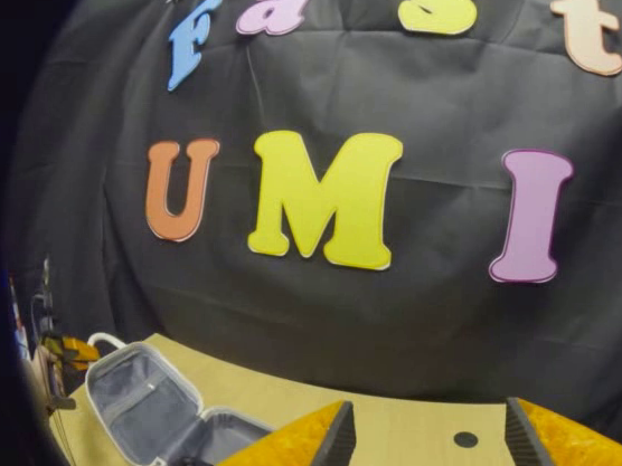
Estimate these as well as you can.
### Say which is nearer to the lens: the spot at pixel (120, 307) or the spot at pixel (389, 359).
spot at pixel (389, 359)

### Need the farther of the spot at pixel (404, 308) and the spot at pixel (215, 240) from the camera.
spot at pixel (215, 240)

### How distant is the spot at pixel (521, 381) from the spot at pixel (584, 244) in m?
0.394

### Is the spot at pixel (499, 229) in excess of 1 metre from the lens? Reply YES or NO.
NO.

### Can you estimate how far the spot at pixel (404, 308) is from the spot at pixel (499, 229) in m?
0.274

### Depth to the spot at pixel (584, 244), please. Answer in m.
0.625

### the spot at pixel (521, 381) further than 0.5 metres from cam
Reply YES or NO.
YES.

